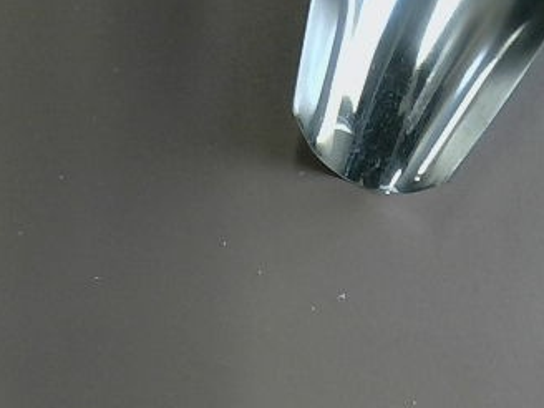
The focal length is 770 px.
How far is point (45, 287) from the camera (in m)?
0.317
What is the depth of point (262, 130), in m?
0.319
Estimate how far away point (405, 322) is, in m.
0.324
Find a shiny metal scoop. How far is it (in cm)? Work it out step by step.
Location: (435, 9)
Edges: (307, 21), (529, 61)
Apparent size = sqrt((529 - 307)^2 + (61 - 21)^2) = 226 px
True size: about 8.8 cm
Distance from the camera = focal length * true size / apparent size = 770 * 8.8 / 226 = 30.0 cm
